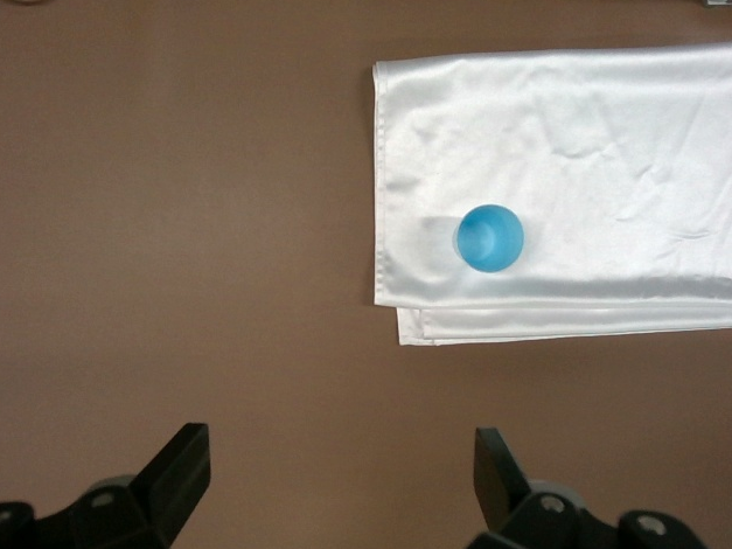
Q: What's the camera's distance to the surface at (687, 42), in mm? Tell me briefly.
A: The surface at (687, 42) sits 564 mm from the camera.
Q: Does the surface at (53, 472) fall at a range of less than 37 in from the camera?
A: yes
